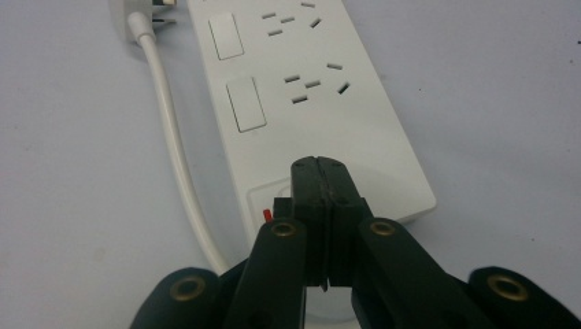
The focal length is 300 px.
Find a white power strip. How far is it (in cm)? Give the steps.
Pixel: (302, 100)
Opposite edges: (221, 129), (383, 88)
Apparent size = sqrt((383 - 221)**2 + (129 - 88)**2) = 167 px
Actual size ~ 8.3 cm
Depth = focal length * actual size / apparent size = 300 * 8.3 / 167 = 14.9 cm
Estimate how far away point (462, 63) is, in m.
0.182
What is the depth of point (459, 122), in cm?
16.9
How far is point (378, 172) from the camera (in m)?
0.135
